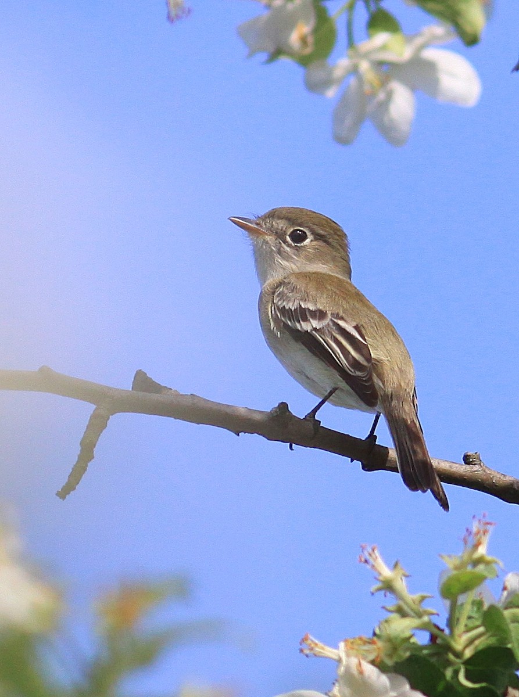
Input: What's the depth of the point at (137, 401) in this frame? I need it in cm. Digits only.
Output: 47
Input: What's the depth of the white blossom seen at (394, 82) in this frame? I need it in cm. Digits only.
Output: 32
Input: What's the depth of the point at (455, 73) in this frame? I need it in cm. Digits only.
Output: 32
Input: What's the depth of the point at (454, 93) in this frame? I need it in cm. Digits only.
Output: 31
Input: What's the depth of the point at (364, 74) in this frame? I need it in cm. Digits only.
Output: 32
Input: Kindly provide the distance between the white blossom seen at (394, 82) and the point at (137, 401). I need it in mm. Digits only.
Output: 191
